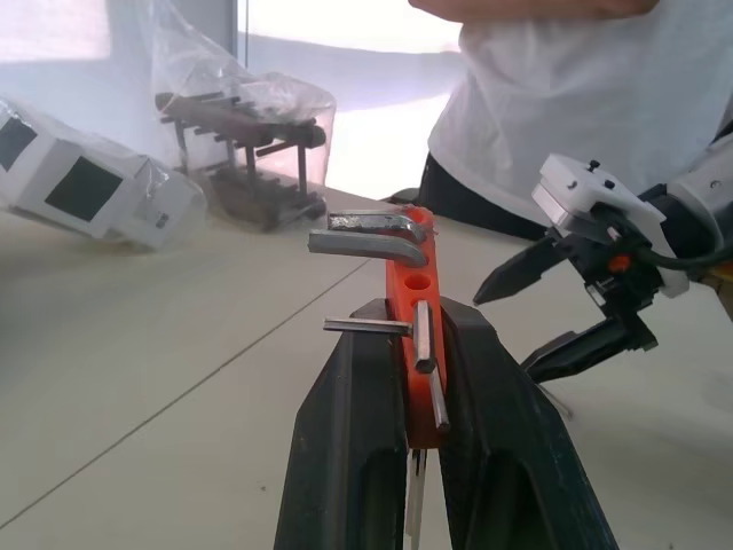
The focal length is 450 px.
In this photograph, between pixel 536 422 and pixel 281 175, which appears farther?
pixel 281 175

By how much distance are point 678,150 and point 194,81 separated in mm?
568

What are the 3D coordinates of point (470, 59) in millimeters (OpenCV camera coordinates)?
(133, -282, 579)

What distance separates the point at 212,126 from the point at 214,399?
13.18 inches

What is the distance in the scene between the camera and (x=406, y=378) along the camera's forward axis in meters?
0.071

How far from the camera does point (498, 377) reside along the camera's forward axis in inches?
2.67

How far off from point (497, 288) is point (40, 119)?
1.256 feet

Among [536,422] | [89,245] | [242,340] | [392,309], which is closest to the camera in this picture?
[536,422]

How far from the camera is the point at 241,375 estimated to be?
0.985ft

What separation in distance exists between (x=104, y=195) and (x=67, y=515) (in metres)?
0.258

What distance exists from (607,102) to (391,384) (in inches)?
22.63

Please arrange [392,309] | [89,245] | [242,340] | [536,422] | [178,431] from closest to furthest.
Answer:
[536,422] → [392,309] → [178,431] → [242,340] → [89,245]

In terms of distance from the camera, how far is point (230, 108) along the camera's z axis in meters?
0.483

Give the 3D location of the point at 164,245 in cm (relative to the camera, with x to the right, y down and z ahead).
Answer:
(-19.9, -3.1, 44.2)

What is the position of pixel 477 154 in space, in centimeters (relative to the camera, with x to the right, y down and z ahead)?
(15.5, -17.5, 63.7)

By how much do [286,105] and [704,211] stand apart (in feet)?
1.379

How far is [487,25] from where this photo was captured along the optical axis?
0.551m

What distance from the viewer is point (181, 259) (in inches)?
17.17

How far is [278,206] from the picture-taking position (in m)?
0.525

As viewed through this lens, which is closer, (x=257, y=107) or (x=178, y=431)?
(x=178, y=431)

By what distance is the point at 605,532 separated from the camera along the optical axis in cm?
5.3

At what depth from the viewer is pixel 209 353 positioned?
1.034 ft

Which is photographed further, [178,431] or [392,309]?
[178,431]
